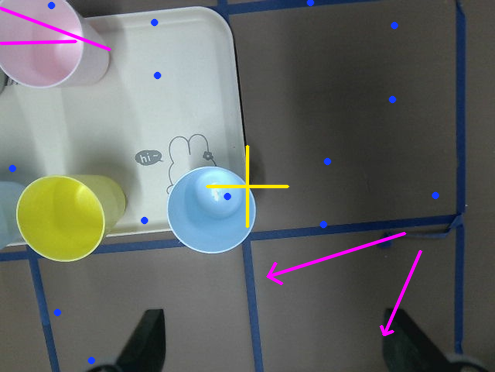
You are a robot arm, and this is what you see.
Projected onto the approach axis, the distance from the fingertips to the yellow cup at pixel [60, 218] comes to 19.0 centimetres.
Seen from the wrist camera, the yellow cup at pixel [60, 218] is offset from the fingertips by 19.7 centimetres left.
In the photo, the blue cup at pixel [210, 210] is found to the left of the gripper.
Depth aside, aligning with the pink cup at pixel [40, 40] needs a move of 19.8 centimetres left and 17.0 centimetres up.
